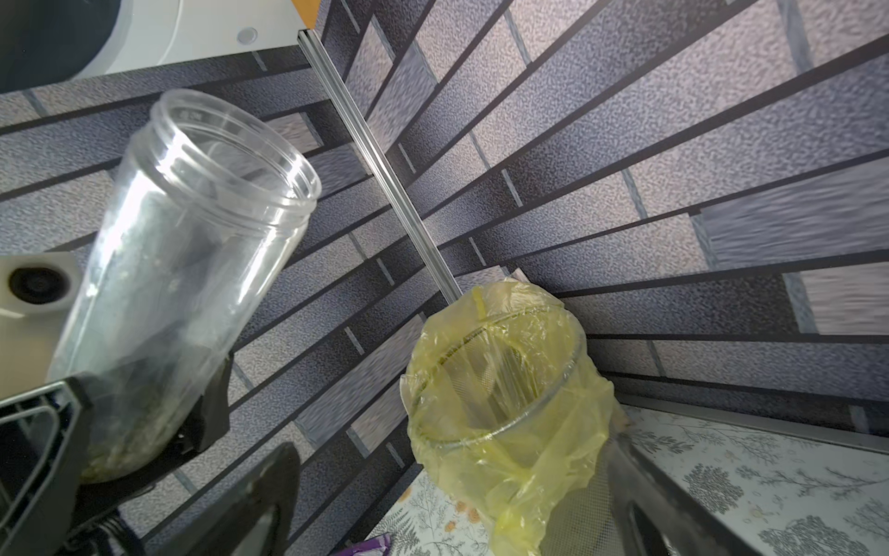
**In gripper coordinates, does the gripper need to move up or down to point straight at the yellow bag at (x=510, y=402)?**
down

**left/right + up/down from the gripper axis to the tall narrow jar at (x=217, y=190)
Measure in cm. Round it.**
left: 7 cm, up: 7 cm

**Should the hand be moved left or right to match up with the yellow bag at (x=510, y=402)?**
right

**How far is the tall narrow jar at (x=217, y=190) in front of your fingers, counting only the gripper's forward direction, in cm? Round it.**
approximately 3 cm

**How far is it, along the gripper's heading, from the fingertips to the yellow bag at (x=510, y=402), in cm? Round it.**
approximately 30 cm

